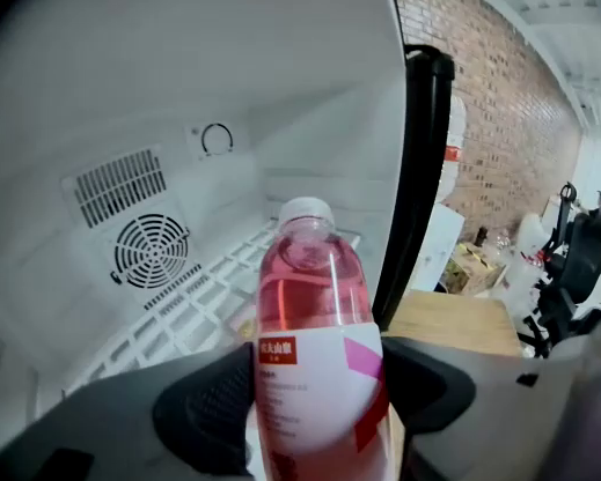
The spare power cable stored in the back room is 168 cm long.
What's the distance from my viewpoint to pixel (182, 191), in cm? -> Depth: 18.2 centimeters.
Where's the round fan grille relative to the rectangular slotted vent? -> Just below it
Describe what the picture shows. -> A gripper holds a bottle of pink drink in front of an open white fridge-like compartment, with a brick-walled room off to the right.
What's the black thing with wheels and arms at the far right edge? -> An office chair
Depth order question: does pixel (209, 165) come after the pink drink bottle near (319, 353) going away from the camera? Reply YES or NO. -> YES.
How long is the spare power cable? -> The spare power cable is 168 cm long.
